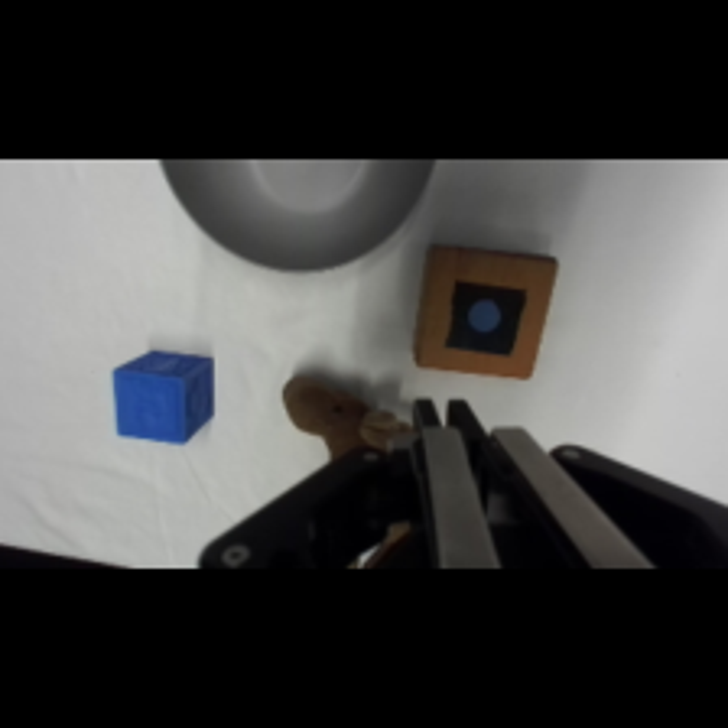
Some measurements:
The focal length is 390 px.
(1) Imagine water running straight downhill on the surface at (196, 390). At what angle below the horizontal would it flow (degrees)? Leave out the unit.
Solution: 87
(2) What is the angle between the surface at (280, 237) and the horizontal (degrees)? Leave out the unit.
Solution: 59
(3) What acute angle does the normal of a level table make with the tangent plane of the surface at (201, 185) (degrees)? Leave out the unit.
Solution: 25
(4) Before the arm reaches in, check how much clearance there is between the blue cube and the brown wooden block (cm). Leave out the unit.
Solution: 17.5
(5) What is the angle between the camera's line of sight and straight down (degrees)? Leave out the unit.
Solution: 17
